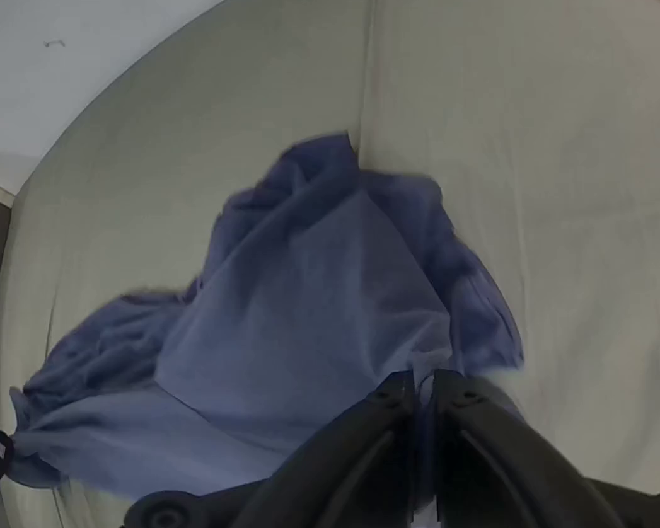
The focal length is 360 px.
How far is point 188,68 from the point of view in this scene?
444 millimetres

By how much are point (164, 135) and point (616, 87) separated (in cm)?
46.9

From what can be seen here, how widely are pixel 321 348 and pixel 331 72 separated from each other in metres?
0.240

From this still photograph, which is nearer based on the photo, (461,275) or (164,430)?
(461,275)

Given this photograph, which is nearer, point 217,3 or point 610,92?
point 610,92

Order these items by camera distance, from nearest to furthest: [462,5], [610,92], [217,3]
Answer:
[610,92]
[462,5]
[217,3]

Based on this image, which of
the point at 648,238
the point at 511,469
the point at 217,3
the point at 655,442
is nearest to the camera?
the point at 511,469

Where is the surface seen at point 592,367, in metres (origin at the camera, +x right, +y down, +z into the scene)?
(0.132, 0.059, 0.147)

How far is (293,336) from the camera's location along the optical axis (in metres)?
0.228

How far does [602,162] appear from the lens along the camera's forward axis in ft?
0.557

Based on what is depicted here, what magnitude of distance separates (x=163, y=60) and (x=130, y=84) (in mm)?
92

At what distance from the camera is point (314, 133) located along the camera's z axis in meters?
0.282

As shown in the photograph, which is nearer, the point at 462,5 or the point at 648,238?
the point at 648,238

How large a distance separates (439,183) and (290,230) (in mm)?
108

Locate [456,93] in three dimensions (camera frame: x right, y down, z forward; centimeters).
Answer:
(8.9, -12.7, 23.3)

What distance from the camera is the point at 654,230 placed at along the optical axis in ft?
0.476

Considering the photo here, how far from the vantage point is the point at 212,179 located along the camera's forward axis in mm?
324

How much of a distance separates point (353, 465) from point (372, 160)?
0.215m

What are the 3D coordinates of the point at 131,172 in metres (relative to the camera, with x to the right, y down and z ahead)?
(-0.260, -0.106, 0.414)

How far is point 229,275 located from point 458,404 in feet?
0.688

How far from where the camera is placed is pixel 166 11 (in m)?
0.530

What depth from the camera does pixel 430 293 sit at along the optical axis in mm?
196

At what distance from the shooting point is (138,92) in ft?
1.668
